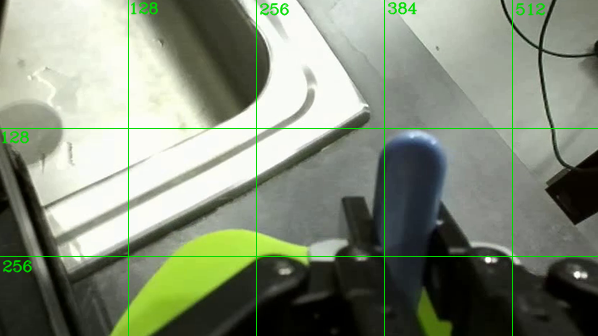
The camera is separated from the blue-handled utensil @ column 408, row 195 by 0.147m.
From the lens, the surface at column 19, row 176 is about 0.244m away.
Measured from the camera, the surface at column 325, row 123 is 0.324m away.
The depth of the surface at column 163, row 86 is 0.471m.
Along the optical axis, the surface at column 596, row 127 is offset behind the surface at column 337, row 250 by 1.301m.
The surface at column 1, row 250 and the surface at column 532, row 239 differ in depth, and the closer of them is the surface at column 1, row 250.
